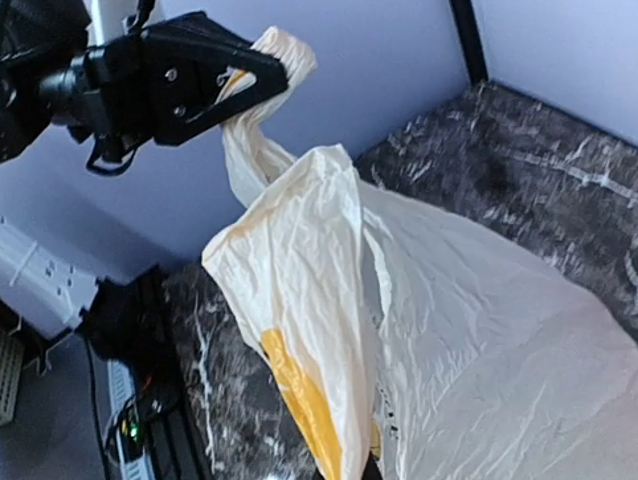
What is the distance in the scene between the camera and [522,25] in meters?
0.648

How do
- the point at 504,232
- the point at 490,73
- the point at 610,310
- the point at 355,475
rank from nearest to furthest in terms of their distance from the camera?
the point at 355,475
the point at 610,310
the point at 504,232
the point at 490,73

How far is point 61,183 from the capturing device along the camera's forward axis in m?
0.645

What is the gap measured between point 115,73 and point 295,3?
1.742 feet

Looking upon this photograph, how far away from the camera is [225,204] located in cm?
79.1

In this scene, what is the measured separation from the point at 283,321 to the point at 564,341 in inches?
16.04

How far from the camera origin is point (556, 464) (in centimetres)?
32.5

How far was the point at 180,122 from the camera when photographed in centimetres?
23.2

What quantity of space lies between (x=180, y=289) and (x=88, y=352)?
0.672 ft

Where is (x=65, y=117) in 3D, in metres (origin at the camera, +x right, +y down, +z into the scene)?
(-0.174, -0.082, 0.270)

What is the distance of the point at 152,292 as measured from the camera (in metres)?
0.732

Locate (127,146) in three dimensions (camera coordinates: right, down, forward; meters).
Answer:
(-0.108, -0.052, 0.236)

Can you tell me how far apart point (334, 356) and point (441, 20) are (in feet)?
2.719

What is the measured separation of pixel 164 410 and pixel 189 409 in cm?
3.8

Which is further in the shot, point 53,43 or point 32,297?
point 32,297

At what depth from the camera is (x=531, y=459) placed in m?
0.336

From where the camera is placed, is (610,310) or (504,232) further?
(504,232)

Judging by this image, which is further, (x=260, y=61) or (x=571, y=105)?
(x=571, y=105)

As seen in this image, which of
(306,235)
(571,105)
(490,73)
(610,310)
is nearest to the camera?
(306,235)

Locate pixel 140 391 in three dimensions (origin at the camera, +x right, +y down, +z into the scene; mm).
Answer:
(-250, 210, 578)

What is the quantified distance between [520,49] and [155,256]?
74.5 centimetres

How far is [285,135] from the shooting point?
76.1cm

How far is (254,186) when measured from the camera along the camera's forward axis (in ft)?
0.762
